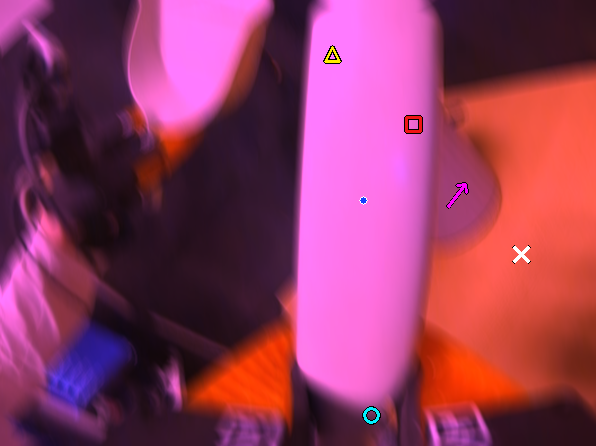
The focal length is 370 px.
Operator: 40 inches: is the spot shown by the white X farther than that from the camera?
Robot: no
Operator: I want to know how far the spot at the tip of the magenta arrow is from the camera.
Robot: approximately 23.6 inches
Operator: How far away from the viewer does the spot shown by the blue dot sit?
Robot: approximately 3.4 inches
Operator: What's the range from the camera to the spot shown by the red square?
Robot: approximately 3.2 inches
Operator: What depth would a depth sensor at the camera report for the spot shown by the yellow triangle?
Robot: approximately 3.2 inches
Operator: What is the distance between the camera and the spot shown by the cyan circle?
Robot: approximately 4.0 inches
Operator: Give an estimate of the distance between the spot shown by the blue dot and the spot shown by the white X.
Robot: approximately 23.5 inches
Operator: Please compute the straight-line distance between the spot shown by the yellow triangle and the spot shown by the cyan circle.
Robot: approximately 4.8 inches
